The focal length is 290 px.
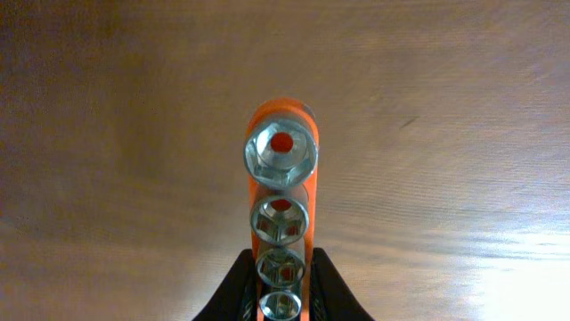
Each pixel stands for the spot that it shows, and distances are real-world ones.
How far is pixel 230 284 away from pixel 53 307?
0.947ft

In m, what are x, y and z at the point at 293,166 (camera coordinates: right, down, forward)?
(0.002, 0.001, 0.066)

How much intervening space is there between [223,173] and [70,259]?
0.16m

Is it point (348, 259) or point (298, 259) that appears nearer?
point (298, 259)

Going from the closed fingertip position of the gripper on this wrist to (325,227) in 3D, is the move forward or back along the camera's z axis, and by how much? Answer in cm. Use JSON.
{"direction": "forward", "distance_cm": 11.1}

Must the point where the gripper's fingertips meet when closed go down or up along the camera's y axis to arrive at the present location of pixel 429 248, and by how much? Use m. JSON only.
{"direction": "down", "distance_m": 0.027}

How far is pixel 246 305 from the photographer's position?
70 mm

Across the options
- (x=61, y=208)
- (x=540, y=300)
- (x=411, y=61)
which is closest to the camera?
(x=411, y=61)

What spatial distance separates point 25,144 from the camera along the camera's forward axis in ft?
0.73

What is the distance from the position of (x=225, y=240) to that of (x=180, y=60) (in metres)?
0.13

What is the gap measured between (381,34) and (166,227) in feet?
0.67

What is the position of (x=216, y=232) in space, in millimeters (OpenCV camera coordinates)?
(-52, 54, 218)

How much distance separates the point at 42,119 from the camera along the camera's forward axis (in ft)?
0.70

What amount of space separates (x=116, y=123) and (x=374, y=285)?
223 mm

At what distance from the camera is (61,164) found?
22.2cm

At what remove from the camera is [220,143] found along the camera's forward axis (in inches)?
7.95

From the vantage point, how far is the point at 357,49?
178 mm

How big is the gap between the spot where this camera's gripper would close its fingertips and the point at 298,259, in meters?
0.02

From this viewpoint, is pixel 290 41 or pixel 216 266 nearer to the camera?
pixel 290 41

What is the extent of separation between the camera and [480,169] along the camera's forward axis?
0.606 ft

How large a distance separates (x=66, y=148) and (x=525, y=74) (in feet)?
1.04

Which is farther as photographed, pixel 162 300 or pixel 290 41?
pixel 162 300

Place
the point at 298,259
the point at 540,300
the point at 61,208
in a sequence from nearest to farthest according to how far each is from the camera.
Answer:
the point at 298,259 < the point at 540,300 < the point at 61,208

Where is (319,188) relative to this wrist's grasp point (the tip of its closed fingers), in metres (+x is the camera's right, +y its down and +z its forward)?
(0.024, -0.015, 0.105)

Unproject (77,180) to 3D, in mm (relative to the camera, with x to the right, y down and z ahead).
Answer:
(-162, 15, 223)

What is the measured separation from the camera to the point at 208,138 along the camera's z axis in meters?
0.20

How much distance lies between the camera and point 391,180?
0.634 feet
